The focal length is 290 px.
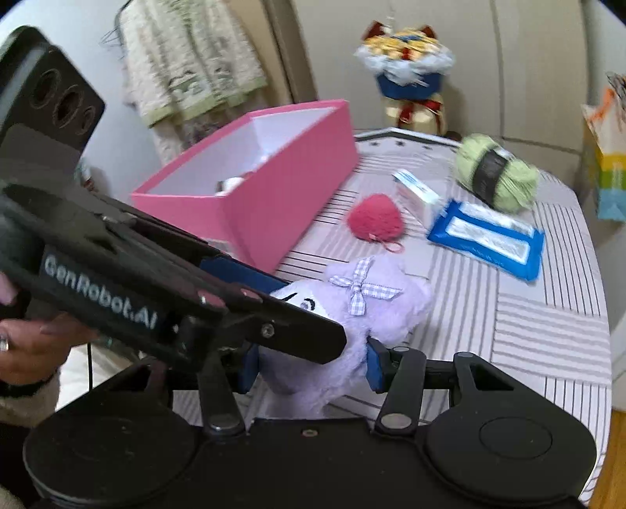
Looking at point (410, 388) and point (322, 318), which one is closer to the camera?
point (410, 388)

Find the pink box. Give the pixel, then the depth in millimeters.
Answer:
(282,188), 303 millimeters

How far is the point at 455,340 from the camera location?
216mm

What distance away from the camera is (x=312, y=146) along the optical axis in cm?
33.4

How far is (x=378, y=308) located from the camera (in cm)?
13.0

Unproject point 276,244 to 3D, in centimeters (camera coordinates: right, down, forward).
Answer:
(-3.6, -3.0, 31.7)

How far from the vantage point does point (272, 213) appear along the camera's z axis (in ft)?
0.98

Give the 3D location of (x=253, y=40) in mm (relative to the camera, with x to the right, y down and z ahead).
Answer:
(-250, -1036, 987)

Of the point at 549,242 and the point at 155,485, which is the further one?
the point at 549,242

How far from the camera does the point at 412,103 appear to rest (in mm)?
718

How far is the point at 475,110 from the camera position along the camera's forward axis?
2.582 feet

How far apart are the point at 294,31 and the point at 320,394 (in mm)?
1469

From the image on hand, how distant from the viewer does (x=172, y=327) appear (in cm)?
6.6

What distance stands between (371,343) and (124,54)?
180.5 cm

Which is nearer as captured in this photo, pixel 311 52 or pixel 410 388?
pixel 410 388

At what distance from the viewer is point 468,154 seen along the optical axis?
0.32 metres

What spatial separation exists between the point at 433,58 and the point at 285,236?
0.67 meters

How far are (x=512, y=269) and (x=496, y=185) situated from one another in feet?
0.38

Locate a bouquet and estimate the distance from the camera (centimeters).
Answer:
(407, 71), 59.1 centimeters
